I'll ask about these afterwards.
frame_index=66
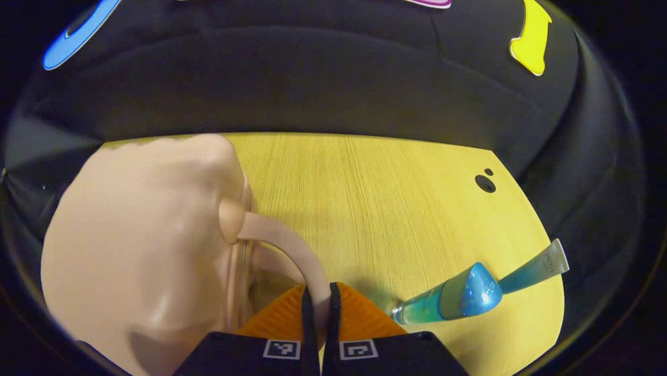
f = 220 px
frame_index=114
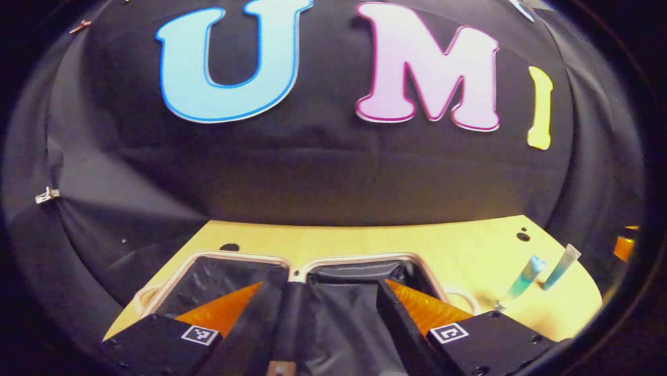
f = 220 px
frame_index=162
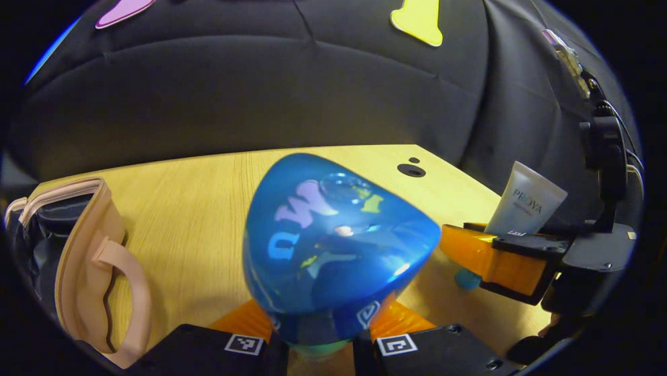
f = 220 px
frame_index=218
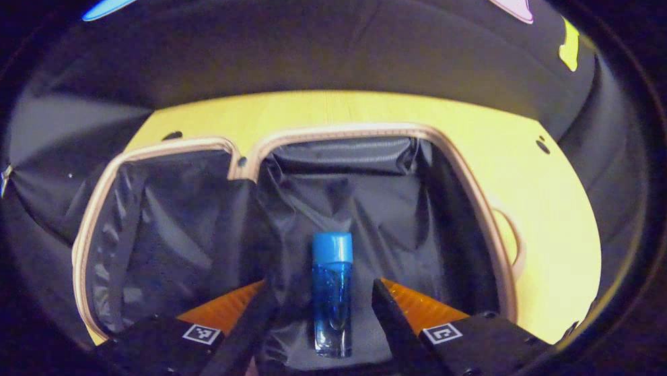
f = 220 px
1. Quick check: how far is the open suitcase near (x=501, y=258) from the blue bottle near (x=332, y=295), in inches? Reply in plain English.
As the crow flies, the open suitcase near (x=501, y=258) to the blue bottle near (x=332, y=295) is 6.0 inches.
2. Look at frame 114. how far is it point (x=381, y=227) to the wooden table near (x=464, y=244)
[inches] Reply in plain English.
The real-world distance between point (x=381, y=227) and the wooden table near (x=464, y=244) is approximately 9.5 inches.
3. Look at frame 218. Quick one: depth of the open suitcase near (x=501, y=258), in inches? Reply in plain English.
In camera coordinates, the open suitcase near (x=501, y=258) has a depth of 5.5 inches.
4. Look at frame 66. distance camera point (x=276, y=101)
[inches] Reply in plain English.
Relative to the camera, point (x=276, y=101) sits at a depth of 12.8 inches.
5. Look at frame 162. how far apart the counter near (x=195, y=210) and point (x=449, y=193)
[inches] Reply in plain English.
The counter near (x=195, y=210) and point (x=449, y=193) are 14.8 inches apart.
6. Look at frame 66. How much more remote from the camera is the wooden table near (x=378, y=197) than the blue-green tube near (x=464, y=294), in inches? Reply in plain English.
The range offset of the wooden table near (x=378, y=197) beyond the blue-green tube near (x=464, y=294) is 9.6 inches.
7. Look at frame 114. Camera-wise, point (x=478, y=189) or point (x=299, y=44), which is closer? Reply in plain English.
Of point (x=478, y=189) and point (x=299, y=44), the shallower in depth is point (x=299, y=44).
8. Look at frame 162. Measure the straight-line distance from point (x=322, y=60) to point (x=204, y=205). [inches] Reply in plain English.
The Euclidean distance from point (x=322, y=60) to point (x=204, y=205) measures 12.0 inches.
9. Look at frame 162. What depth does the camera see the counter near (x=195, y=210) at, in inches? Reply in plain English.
The z-distance from the camera to the counter near (x=195, y=210) is 9.3 inches.
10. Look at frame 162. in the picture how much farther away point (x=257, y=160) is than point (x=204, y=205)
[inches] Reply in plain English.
The distance from the camera to point (x=257, y=160) minus the distance to point (x=204, y=205) comes out to 4.8 inches.
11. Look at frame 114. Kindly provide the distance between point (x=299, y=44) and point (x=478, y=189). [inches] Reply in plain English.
The direct distance between point (x=299, y=44) and point (x=478, y=189) works out to 22.4 inches.
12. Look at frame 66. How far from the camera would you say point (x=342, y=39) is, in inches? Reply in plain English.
The distance from the camera to point (x=342, y=39) comes out to 8.9 inches.
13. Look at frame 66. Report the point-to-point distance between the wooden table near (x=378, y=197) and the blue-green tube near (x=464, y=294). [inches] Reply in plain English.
The distance separating the wooden table near (x=378, y=197) and the blue-green tube near (x=464, y=294) is roughly 9.9 inches.
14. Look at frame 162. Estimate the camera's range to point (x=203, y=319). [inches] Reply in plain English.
Point (x=203, y=319) sits 4.7 inches from the camera.
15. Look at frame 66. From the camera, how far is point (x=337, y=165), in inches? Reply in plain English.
The image puts point (x=337, y=165) at a depth of 15.3 inches.
